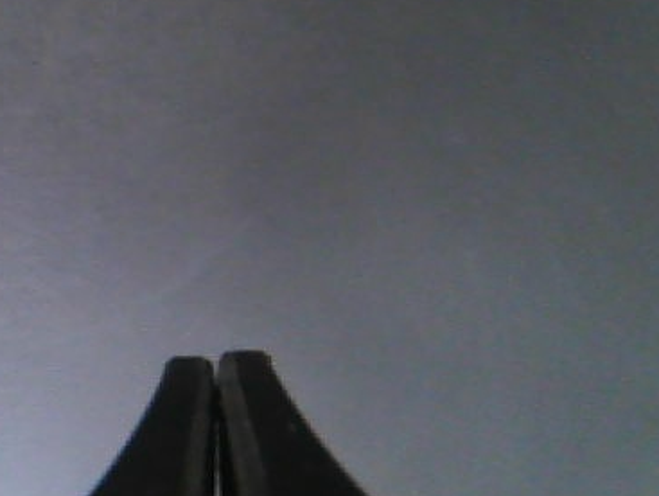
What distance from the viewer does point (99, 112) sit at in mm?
150

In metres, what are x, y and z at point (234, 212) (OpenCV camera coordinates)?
(-0.018, -0.006, 0.165)

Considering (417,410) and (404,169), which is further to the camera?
(417,410)

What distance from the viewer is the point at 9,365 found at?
17.6 cm

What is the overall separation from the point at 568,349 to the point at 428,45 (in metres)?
0.079

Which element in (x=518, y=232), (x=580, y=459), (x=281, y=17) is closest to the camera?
(x=281, y=17)

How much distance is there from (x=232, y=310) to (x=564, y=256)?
0.222 feet

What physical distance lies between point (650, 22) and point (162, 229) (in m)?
0.094

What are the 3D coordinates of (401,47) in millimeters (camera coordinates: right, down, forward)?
(12, -35, 154)

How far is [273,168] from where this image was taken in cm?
16.1

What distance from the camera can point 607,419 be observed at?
0.688ft

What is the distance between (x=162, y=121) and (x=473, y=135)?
5.7 centimetres

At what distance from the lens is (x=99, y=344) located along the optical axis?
177 mm

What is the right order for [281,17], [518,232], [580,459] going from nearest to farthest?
[281,17], [518,232], [580,459]

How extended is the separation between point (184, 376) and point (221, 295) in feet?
0.223

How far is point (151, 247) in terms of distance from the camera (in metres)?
0.167

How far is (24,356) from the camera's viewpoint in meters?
0.175

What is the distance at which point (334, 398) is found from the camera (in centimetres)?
19.5

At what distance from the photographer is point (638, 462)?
0.218 metres

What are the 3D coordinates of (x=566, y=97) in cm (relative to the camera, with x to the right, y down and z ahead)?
(4.2, -2.7, 16.5)

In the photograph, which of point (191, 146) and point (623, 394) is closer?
point (191, 146)

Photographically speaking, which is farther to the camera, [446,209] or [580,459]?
[580,459]

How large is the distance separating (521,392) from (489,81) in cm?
7.5
